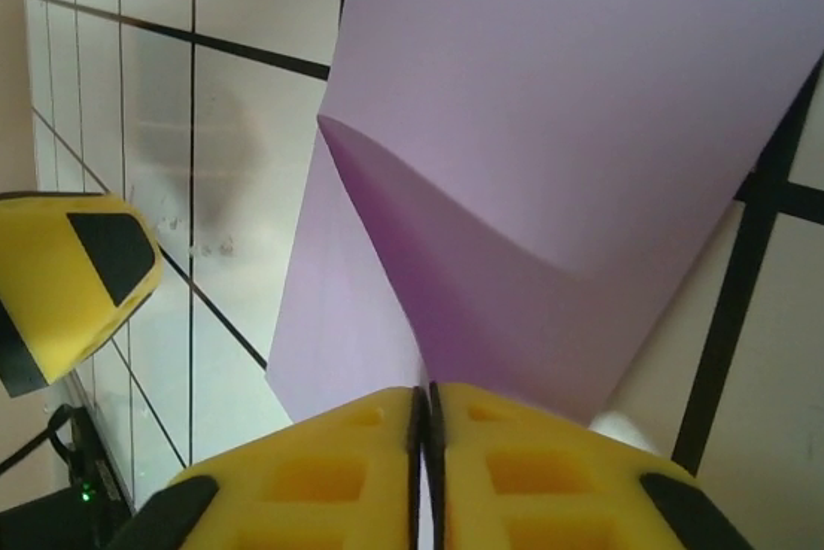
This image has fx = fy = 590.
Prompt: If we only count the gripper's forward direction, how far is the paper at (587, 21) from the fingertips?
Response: 2.6 centimetres

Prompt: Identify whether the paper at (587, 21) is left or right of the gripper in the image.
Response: right

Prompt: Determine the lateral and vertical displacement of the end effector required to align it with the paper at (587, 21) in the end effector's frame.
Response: 2.5 centimetres to the right; 5.6 centimetres up

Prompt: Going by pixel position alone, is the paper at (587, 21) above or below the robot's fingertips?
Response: above

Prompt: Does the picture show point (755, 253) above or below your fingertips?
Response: above

